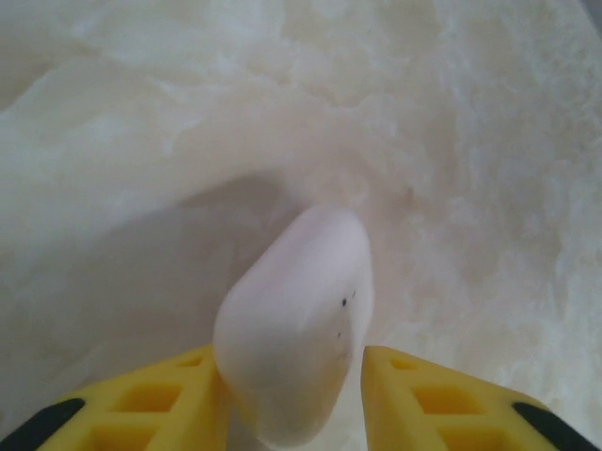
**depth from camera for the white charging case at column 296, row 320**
The white charging case at column 296, row 320 appears at a camera distance of 73 millimetres.

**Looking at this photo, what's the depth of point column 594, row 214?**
The distance between the camera and point column 594, row 214 comes out to 249 millimetres.

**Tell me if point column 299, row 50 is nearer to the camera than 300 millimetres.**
Yep.

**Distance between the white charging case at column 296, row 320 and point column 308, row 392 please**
In the real scene, the white charging case at column 296, row 320 and point column 308, row 392 are separated by 17 millimetres, point to point.

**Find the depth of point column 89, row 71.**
Along the camera's viewing axis, point column 89, row 71 is 107 millimetres out.

